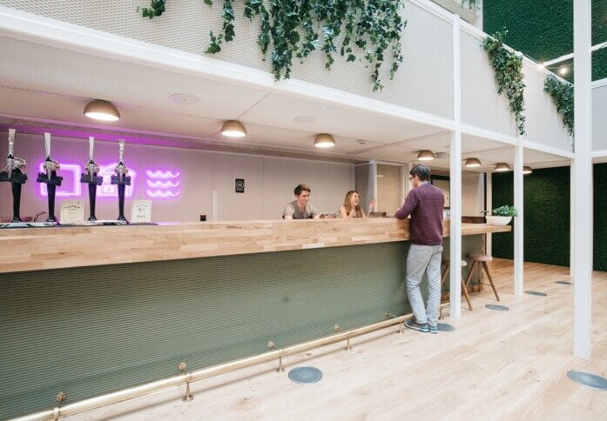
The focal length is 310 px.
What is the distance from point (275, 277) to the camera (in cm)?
279

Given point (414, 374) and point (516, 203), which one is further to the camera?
point (516, 203)

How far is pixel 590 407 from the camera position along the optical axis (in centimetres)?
207

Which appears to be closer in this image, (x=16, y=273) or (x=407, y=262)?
(x=16, y=273)

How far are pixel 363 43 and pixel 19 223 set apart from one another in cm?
310

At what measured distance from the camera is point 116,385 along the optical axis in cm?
213

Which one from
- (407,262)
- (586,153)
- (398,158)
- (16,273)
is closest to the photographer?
(16,273)

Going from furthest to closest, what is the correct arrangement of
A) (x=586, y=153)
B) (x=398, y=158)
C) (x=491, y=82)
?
(x=398, y=158)
(x=491, y=82)
(x=586, y=153)

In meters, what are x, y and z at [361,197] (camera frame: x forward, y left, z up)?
(6.52, -1.24, 0.29)

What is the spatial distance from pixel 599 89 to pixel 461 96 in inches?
169

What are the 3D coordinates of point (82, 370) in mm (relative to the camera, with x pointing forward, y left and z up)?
(2033, 1469, -1061)

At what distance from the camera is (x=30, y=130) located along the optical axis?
387 centimetres

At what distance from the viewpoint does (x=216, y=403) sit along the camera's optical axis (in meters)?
2.12

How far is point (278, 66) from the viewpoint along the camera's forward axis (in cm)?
247

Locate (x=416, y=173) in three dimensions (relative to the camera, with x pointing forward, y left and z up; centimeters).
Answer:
(343, -127, 41)

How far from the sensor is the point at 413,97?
11.3 feet

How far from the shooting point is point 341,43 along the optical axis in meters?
2.88

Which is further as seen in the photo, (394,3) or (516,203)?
(516,203)

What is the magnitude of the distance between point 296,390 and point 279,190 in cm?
394

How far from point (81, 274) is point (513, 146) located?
5.81m

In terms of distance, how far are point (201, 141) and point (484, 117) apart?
4160mm

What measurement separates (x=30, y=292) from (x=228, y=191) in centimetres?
350

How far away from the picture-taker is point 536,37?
25.1 feet
